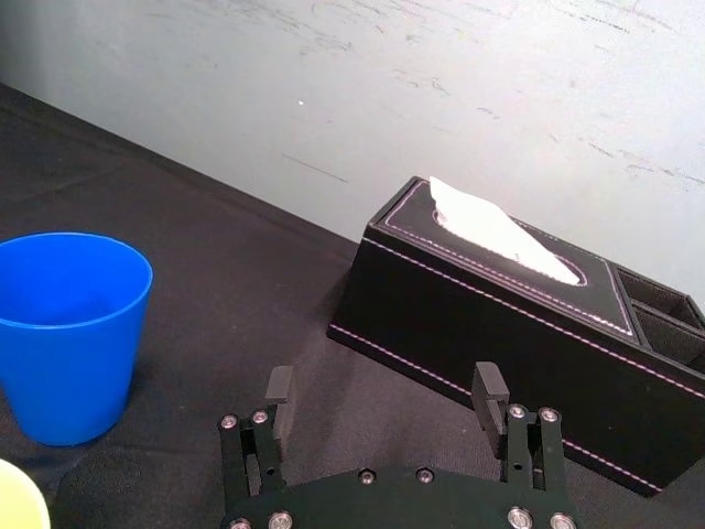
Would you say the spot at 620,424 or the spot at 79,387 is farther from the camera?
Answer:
spot at 620,424
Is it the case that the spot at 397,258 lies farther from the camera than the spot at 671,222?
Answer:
no
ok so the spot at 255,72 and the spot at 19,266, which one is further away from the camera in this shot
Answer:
spot at 255,72
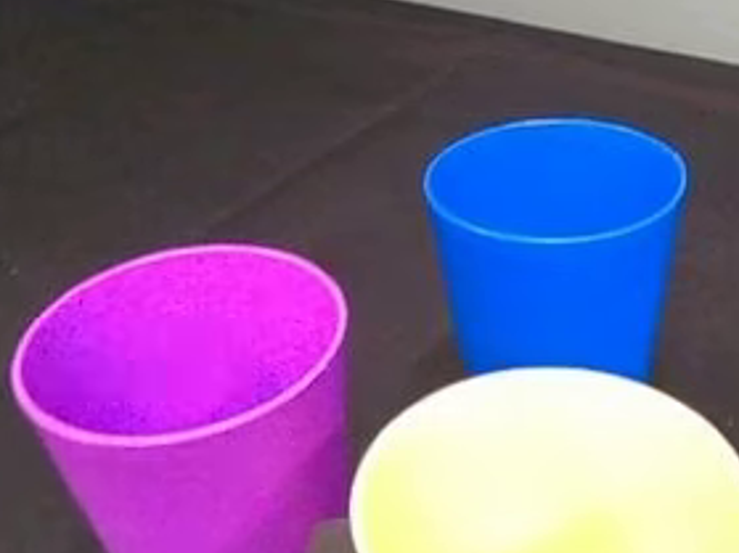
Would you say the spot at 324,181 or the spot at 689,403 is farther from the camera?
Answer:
spot at 324,181
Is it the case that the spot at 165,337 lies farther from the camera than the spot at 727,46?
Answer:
no
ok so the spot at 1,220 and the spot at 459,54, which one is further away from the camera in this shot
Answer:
spot at 459,54
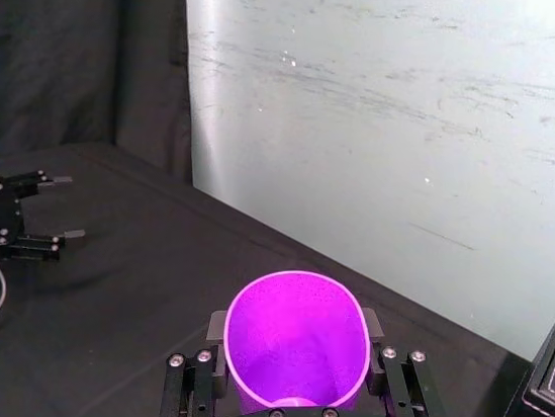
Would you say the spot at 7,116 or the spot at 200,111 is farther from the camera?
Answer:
spot at 200,111
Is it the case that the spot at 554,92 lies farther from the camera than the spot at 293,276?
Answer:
yes
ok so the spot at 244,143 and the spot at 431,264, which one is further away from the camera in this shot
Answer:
spot at 244,143
